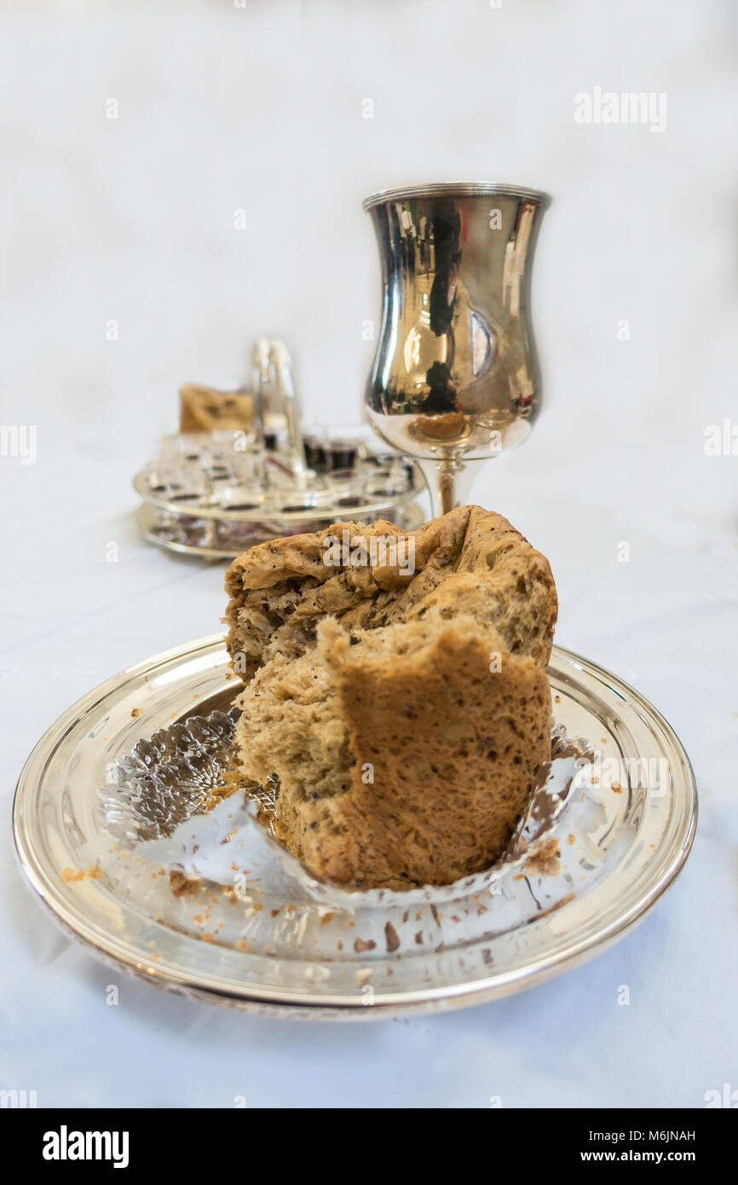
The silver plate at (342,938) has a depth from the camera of 34 centimeters.
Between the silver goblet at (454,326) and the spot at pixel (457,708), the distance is 27 centimeters.
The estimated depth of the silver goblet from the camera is 56 centimeters.
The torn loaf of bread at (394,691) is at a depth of 34 centimeters.
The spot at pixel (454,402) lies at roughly 57 centimeters from the camera.
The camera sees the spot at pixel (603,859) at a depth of 36 centimeters.
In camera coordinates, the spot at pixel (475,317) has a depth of 56 centimeters.
